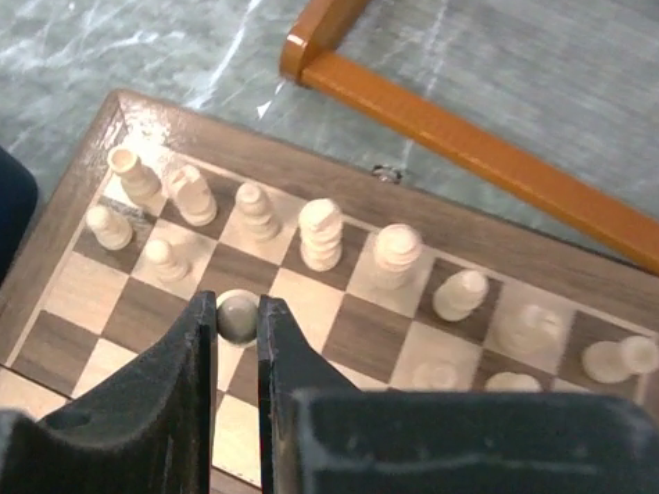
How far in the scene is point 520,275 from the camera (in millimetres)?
269

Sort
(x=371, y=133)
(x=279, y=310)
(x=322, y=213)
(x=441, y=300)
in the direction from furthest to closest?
(x=371, y=133) > (x=441, y=300) > (x=322, y=213) > (x=279, y=310)

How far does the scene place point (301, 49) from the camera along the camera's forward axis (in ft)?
0.931

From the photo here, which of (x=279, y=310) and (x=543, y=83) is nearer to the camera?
(x=279, y=310)

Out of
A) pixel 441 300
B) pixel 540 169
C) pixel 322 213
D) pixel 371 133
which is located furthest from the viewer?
pixel 371 133

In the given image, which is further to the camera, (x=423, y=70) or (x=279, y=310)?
(x=423, y=70)

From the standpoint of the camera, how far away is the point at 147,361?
0.099m

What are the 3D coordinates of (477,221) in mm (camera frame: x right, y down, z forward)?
(65, -12, 275)

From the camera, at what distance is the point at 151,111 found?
288mm

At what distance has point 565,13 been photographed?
1.090ft

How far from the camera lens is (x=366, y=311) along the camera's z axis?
0.263 meters

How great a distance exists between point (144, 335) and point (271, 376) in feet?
0.585

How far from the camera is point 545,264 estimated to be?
271mm

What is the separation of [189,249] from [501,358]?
0.466 feet

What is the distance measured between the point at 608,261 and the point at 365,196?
108 mm

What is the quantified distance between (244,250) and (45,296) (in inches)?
3.67

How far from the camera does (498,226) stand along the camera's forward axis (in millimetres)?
275

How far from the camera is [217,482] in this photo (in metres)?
0.242

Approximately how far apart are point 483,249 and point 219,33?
0.604ft

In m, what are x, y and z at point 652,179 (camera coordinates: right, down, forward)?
(0.155, -0.033, 0.308)

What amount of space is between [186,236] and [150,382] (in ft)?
0.614

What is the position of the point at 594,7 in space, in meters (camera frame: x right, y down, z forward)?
(0.140, -0.128, 0.333)

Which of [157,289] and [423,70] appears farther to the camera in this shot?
[423,70]
